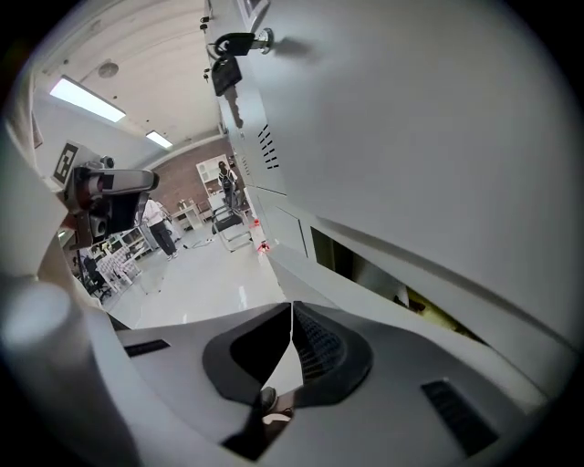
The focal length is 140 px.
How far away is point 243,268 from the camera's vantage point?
1.836m

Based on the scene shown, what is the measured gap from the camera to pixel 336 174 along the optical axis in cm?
7.8

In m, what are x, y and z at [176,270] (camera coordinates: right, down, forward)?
(-2.293, 0.719, 2.188)

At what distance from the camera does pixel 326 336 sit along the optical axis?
0.215 feet

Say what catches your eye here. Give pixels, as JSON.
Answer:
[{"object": "key", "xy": [229, 68]}, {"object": "grey locker door", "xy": [411, 136]}]

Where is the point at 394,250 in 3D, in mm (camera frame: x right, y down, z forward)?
(62, 10, 73)

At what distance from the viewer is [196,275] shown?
194.0cm

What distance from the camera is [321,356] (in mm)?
67

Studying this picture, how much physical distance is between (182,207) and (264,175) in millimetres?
4877

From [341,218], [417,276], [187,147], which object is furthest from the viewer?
[187,147]

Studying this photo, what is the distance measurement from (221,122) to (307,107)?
5018mm

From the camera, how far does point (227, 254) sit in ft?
7.287

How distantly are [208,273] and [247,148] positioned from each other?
2198mm

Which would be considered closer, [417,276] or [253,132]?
[417,276]

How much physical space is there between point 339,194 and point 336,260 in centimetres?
15.8

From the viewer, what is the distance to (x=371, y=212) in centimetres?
6.8

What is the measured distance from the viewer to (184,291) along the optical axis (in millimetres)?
1713

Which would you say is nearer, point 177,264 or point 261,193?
point 261,193
